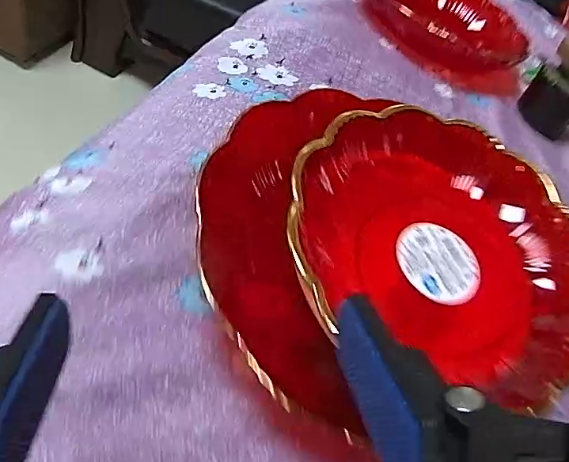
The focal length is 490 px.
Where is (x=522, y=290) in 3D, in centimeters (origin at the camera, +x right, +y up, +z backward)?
(11.9, -3.2, -22.2)

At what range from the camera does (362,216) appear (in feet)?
0.74

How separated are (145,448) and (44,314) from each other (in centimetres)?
10.7

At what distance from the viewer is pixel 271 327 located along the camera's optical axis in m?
0.18

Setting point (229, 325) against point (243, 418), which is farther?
point (243, 418)

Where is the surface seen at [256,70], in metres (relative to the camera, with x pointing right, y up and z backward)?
(-0.018, 0.112, -0.329)

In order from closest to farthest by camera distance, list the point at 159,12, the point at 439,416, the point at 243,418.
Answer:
1. the point at 439,416
2. the point at 243,418
3. the point at 159,12

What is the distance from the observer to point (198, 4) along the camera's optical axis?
3.565 feet

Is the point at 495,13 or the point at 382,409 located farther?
the point at 495,13

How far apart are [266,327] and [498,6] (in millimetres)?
490

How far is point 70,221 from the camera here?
0.22 metres

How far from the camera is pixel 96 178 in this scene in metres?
0.24

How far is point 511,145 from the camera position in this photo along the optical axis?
39.0 centimetres

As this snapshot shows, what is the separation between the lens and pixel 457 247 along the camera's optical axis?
0.23m

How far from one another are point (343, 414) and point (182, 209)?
0.429 feet

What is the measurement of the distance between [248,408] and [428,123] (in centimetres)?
17.0

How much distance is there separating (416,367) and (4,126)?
135.9cm

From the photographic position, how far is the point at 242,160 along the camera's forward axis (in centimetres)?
22.5

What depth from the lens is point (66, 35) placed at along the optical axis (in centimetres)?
134.5

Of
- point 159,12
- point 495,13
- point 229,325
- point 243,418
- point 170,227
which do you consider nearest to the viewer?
point 229,325

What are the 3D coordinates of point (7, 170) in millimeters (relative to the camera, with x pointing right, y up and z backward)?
(-699, 143, -1086)

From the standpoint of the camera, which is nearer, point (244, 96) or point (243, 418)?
point (243, 418)

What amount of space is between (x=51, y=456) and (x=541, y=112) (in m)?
0.47
